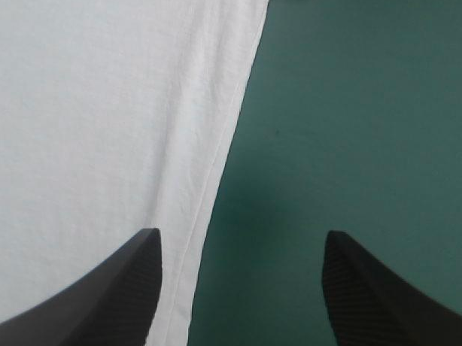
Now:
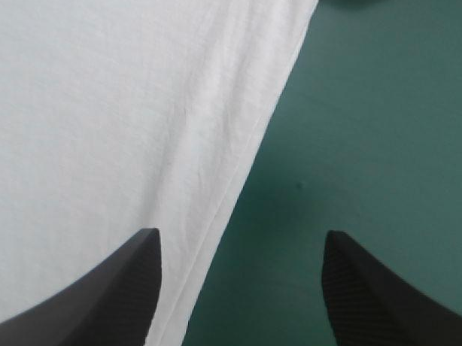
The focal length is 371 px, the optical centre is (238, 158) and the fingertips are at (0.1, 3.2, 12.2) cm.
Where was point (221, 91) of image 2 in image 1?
[206, 66]
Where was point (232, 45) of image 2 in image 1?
[210, 30]
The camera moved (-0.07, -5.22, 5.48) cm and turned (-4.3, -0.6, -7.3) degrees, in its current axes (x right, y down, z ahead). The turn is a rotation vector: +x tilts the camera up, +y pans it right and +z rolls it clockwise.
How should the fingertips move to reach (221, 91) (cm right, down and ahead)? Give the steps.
Match in image 1: (206, 66)
Lens distortion: small
Corrected for the turn = (206, 66) rotated by (4.3, 0.6, 7.3) degrees = (223, 33)
Parallax in y = 33 - 91 = -58 px
Pixels from centre = 33 - 158 = -125 px
Depth = (focal length · move down - pixels from centre · move ahead) / parallax = (371 · (-5.22) - (-125) · 5.48) / (-58) = (-1936.62 - (-685)) / (-58) = -1251.62 / (-58) = 21.6 cm
Right of the camera = (x - centre x) · depth / focal length = (221 - 238) · 21.6 / 371 = -1.0 cm
Down from the camera = (y - centre y) · depth / focal length = (91 - 158) · 21.6 / 371 = -3.9 cm
Offset = (right, down, depth) - fingertips = (-1.0, -3.9, 21.6) - (0.1, 3.2, 12.2) = (-1.1, -7.1, 9.4) cm
Is that point where the fingertips would close? no
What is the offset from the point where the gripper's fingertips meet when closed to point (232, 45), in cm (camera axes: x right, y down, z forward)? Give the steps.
Match in image 1: (210, 30)
Lens distortion: small
Corrected for the turn = (210, 30) rotated by (4.3, 0.6, 7.3) degrees = (232, -4)
Parallax in y = -4 - 45 = -49 px
Pixels from centre = -4 - 158 = -162 px
Depth = (focal length · move down - pixels from centre · move ahead) / parallax = (371 · (-5.22) - (-162) · 5.48) / (-49) = (-1936.62 - (-887.76)) / (-49) = -1048.86 / (-49) = 21.4 cm
Right of the camera = (x - centre x) · depth / focal length = (232 - 238) · 21.4 / 371 = -0.3 cm
Down from the camera = (y - centre y) · depth / focal length = (45 - 158) · 21.4 / 371 = -6.5 cm
Offset = (right, down, depth) - fingertips = (-0.3, -6.5, 21.4) - (0.1, 3.2, 12.2) = (-0.4, -9.7, 9.2) cm
Is that point where the fingertips would close? no
